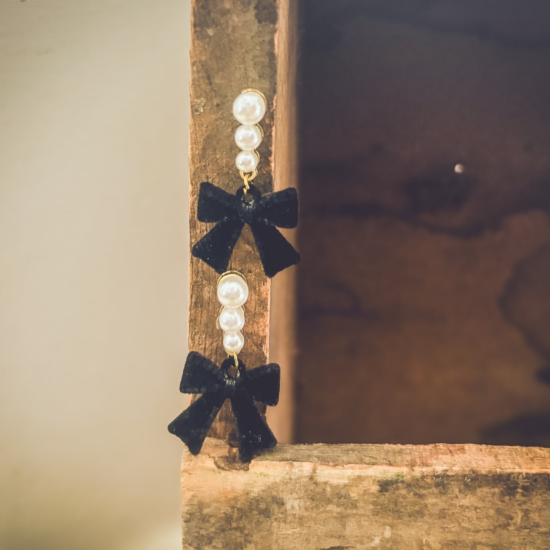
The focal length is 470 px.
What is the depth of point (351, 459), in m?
0.133
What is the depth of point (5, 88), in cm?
17.9
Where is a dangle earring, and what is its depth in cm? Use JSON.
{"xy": [227, 381], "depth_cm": 13.0}
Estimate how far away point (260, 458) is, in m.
0.133
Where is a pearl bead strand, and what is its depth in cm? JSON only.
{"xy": [232, 310], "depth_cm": 12.7}
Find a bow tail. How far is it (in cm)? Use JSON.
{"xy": [251, 428], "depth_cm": 13.0}
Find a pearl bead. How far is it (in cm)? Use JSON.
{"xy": [232, 290], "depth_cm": 12.5}
